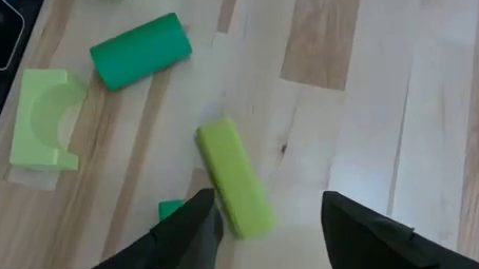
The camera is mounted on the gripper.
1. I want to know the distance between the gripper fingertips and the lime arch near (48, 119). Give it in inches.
7.0 in.
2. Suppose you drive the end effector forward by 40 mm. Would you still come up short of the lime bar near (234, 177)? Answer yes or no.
Yes.
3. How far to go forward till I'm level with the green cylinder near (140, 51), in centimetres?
13.0 cm.
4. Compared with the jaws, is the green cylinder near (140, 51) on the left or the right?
Left.
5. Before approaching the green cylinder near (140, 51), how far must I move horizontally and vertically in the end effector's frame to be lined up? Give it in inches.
2.9 in to the left, then 1.4 in up.
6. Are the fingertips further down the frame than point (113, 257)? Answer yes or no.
No.
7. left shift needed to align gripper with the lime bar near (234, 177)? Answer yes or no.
Yes.
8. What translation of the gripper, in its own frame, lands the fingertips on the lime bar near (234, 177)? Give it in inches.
0.5 in to the left, then 1.5 in down, then 3.8 in forward.
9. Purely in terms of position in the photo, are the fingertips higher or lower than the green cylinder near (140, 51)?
Lower.
